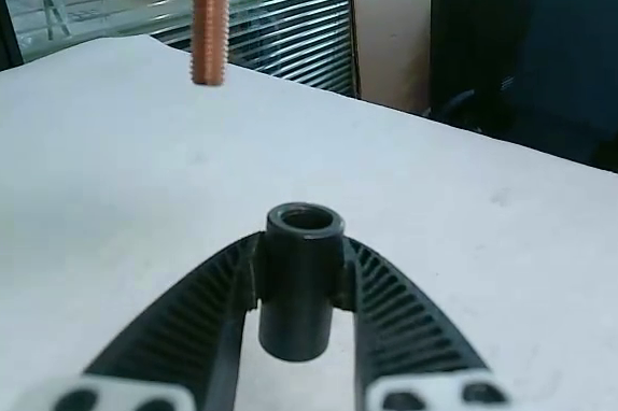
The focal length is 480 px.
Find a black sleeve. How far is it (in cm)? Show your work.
Location: (302, 282)
Opposite edges: (305, 203), (305, 360)
Apparent size = 360 − 203 = 157 px
Real size ≈ 4.2 cm
Distance = focal length × real size / apparent size = 480 × 4.2 / 157 = 12.8 cm
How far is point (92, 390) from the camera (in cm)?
7.3
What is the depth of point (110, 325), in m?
0.265
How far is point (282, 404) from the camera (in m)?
0.229
